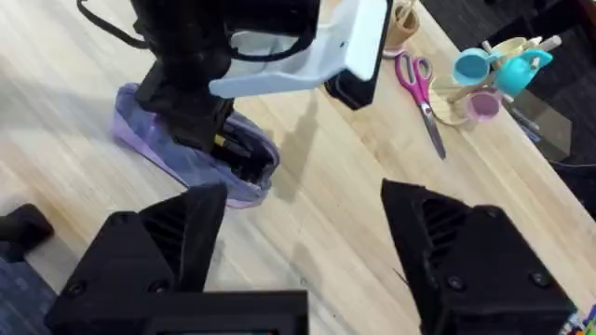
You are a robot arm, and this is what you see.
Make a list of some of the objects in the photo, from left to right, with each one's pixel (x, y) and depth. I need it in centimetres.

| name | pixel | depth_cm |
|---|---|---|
| purple fabric pouch | [142, 130] | 42.0 |
| wooden cup | [398, 34] | 57.5 |
| pink scissors | [414, 75] | 62.9 |
| blue toy cup | [471, 67] | 56.0 |
| pink toy cup | [482, 104] | 59.5 |
| wooden cup | [510, 48] | 54.0 |
| blue toy cup | [515, 74] | 48.0 |

